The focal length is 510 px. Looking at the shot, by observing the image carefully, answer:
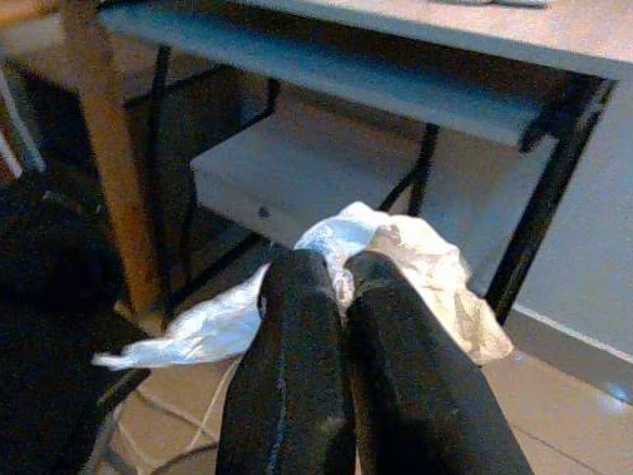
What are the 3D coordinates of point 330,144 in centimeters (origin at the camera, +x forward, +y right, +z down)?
(89.7, 2.4, -16.4)

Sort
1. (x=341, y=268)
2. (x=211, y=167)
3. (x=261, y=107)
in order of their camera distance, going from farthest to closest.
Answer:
1. (x=261, y=107)
2. (x=211, y=167)
3. (x=341, y=268)

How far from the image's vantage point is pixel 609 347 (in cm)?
90.1

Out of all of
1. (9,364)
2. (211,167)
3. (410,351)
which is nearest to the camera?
(410,351)

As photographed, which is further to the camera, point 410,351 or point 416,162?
point 416,162

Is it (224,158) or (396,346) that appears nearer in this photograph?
(396,346)

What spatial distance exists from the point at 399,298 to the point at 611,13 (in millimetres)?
447

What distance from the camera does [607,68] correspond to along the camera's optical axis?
0.331 meters

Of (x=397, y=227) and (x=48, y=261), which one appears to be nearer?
(x=397, y=227)

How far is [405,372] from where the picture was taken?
0.206 feet

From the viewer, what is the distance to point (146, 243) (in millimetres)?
883

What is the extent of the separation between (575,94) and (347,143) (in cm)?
51.4

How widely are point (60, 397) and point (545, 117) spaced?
443mm

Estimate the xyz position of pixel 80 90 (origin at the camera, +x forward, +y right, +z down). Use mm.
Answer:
(666, -318, -198)

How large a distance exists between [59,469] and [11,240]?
187mm

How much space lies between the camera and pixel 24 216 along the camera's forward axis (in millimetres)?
430

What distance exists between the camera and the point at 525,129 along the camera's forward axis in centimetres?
39.0

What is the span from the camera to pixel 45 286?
415mm

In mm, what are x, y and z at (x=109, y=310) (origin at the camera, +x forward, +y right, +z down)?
(487, -205, 72)

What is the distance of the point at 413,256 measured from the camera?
0.113 metres

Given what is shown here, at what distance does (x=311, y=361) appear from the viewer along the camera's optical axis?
0.204 ft

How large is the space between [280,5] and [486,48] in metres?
0.173

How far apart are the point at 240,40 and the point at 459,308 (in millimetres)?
461
